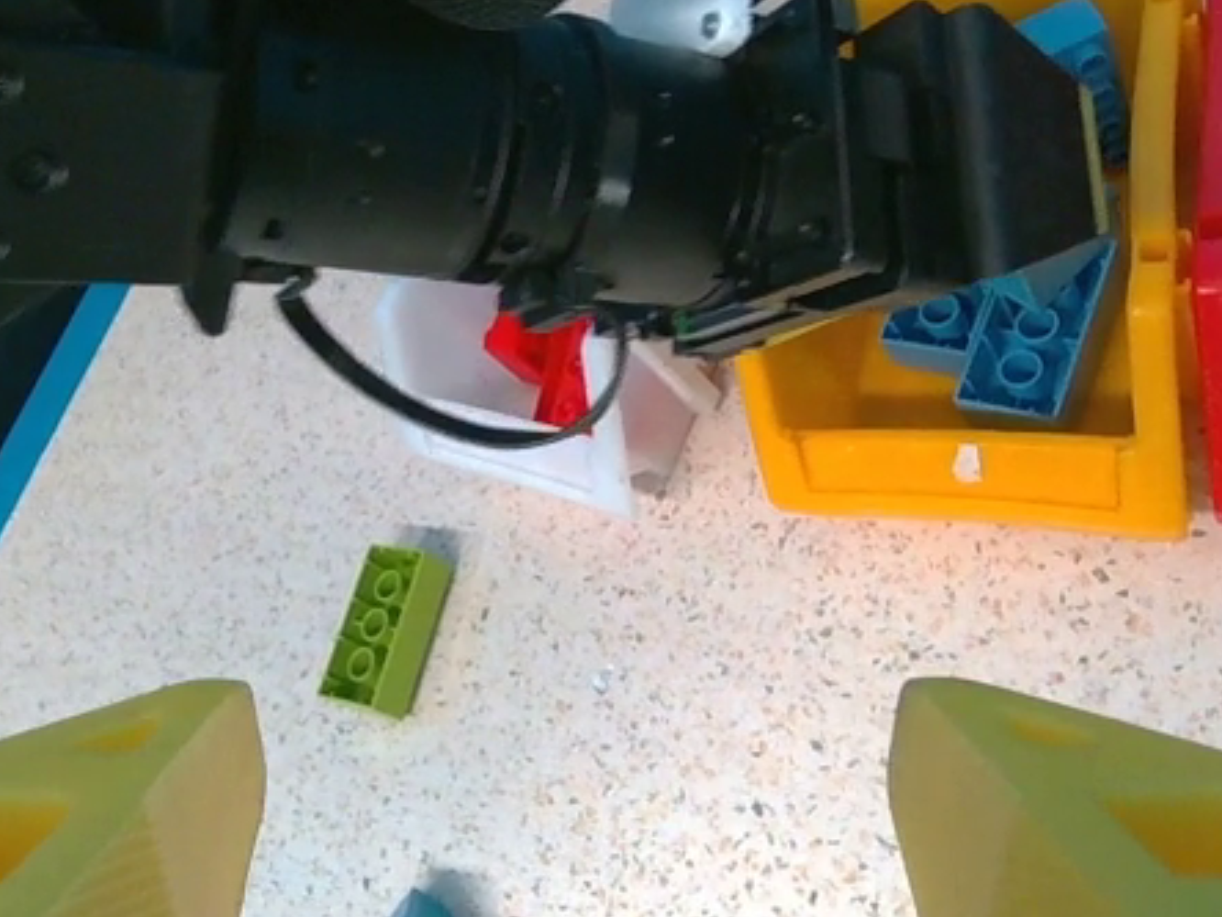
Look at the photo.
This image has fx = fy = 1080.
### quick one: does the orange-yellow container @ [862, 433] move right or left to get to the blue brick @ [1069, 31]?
right

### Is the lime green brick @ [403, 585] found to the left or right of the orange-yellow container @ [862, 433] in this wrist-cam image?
left

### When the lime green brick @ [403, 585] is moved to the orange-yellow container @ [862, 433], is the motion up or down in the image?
up

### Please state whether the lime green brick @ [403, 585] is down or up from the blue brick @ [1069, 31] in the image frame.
down

